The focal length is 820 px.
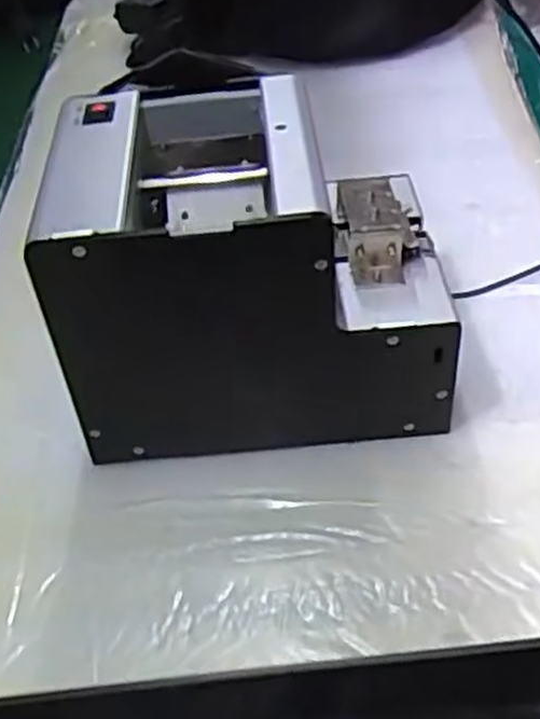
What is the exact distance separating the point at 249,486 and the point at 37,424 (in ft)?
0.410

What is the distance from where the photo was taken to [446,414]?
1.329 feet

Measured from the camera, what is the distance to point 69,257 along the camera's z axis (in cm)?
32.4

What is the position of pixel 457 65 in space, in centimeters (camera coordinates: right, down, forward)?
(15.8, -24.8, 68.8)

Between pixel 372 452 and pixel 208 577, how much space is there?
102 millimetres

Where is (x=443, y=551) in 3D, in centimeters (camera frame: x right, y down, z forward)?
(7.6, 8.4, 36.7)

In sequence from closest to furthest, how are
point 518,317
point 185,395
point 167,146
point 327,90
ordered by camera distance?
point 185,395 → point 167,146 → point 518,317 → point 327,90

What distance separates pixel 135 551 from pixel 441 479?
14.7cm

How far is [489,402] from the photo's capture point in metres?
0.424

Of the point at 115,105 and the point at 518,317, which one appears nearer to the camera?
the point at 115,105

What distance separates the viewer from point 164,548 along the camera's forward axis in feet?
1.249

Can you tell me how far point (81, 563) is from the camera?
14.81 inches

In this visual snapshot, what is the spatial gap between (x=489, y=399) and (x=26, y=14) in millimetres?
708

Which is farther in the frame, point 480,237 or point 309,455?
point 480,237

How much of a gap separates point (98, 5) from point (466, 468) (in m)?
0.682

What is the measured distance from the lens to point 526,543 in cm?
36.8

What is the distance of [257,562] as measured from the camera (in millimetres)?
371

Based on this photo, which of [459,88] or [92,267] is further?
[459,88]

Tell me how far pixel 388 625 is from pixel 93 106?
0.275 m

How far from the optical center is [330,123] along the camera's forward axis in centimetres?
59.2

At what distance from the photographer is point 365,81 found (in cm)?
65.6

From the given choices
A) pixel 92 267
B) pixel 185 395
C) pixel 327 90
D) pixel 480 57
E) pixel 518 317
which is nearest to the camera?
pixel 92 267

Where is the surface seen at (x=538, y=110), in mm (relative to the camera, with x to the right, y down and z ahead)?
(208, -194, 639)
